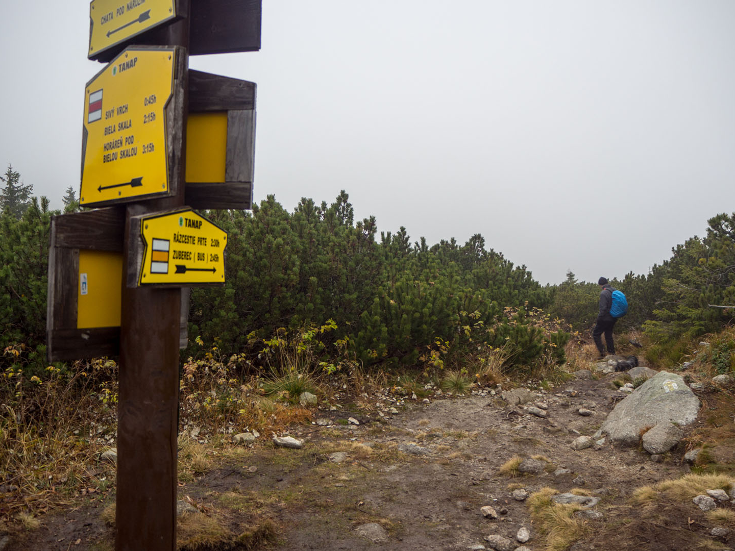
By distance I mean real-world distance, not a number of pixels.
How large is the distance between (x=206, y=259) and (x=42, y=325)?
133 inches

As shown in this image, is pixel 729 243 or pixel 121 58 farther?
pixel 729 243

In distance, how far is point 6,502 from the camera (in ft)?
10.4

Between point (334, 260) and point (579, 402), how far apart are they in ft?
14.3

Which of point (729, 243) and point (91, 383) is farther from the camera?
point (729, 243)

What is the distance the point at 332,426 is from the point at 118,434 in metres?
3.57

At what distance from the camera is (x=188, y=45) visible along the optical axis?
2436 mm

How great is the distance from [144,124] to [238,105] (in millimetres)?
454

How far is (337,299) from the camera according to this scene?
285 inches

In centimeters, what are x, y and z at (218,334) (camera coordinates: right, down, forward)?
(-184, 73, 590)

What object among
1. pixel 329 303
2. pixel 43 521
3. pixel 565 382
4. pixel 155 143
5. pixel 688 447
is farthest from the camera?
pixel 565 382

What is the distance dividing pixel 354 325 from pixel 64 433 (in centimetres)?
402

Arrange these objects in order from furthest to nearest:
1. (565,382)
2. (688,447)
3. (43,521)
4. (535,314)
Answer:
(535,314) > (565,382) > (688,447) > (43,521)

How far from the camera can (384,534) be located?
3.22 m

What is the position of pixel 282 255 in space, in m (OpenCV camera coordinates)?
(-1.17, -0.27, 6.52)

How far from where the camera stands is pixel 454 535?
3.27 m

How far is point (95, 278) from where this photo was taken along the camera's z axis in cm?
223

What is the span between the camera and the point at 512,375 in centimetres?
801

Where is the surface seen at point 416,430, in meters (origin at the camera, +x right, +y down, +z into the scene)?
(0.60, 1.86, 5.65)

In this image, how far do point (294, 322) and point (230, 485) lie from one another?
2782 mm

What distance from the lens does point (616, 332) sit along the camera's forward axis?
42.9 ft

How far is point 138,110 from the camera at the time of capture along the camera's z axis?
229 cm

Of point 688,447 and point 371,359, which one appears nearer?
point 688,447
